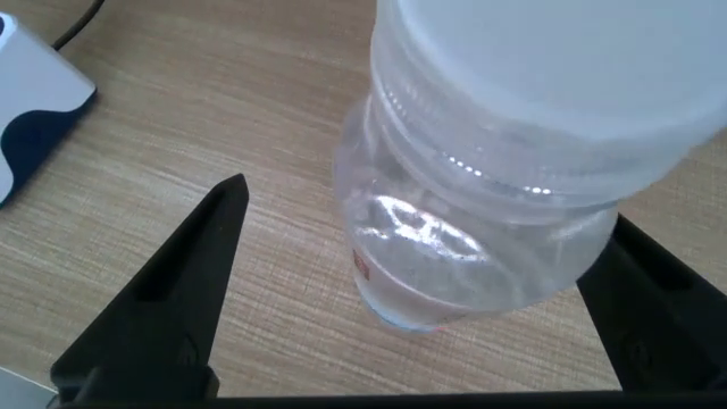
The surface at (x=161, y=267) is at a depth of 8.0 cm.
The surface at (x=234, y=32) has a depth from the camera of 29.3 cm.
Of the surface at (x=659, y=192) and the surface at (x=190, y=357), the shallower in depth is the surface at (x=190, y=357).
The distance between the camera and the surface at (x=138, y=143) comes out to 25.6 cm.
